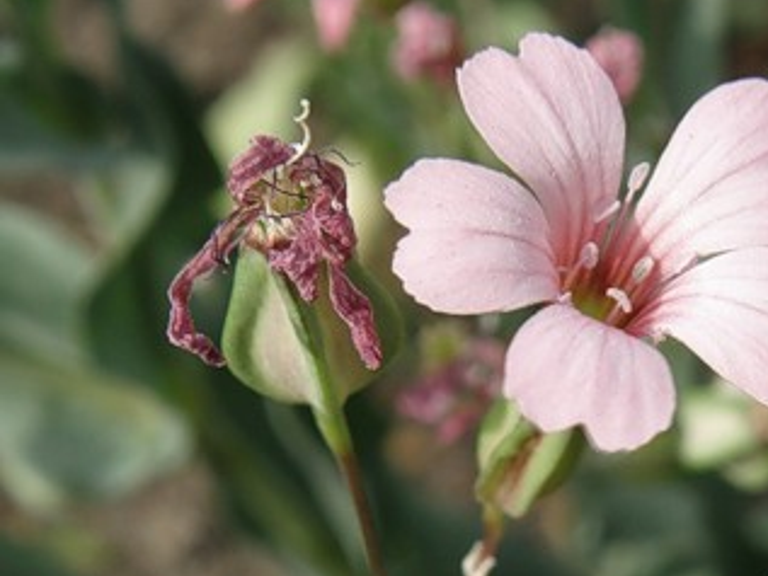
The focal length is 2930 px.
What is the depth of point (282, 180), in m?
0.12
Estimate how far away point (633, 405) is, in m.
0.12
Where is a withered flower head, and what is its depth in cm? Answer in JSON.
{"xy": [284, 238], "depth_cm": 12.4}
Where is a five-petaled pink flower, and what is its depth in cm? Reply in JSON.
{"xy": [633, 243], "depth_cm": 13.6}
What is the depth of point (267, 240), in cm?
12.4
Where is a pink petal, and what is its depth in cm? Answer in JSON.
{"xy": [766, 323], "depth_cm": 12.4}
